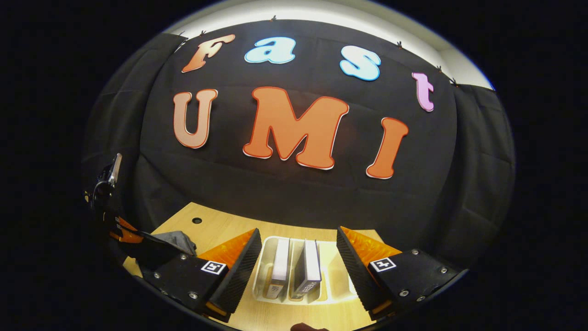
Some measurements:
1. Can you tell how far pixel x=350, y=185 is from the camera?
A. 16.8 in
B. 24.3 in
B
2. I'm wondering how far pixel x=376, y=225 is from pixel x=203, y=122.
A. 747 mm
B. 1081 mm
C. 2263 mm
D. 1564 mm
B
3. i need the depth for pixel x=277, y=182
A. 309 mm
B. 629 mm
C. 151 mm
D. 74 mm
B
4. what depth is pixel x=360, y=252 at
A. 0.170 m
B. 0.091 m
B
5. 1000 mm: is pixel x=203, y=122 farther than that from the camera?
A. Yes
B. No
B
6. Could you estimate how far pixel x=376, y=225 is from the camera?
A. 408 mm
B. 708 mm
B
